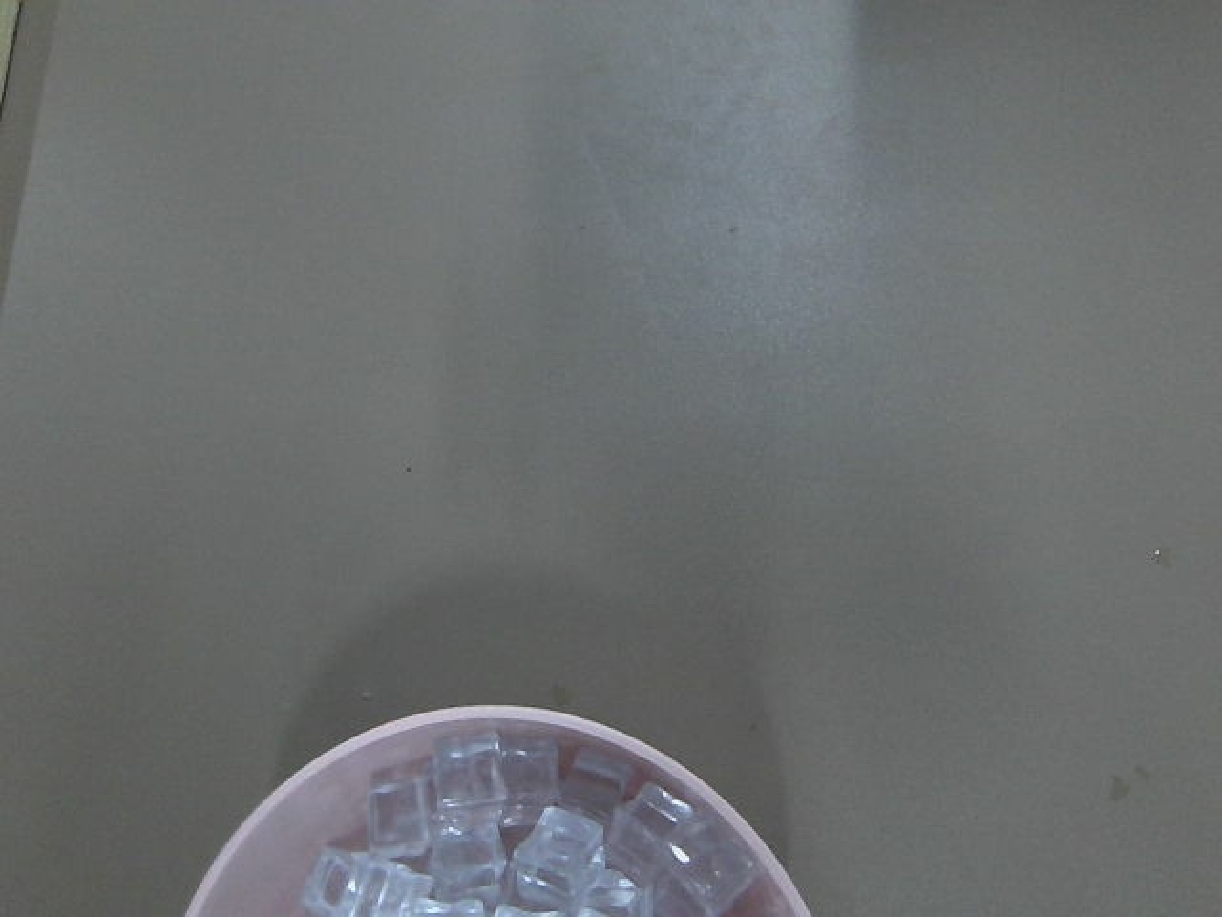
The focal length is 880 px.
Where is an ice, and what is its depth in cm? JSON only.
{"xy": [527, 759], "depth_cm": 30.1}
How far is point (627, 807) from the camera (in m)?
0.293
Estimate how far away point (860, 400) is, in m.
0.363
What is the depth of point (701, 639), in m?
0.352
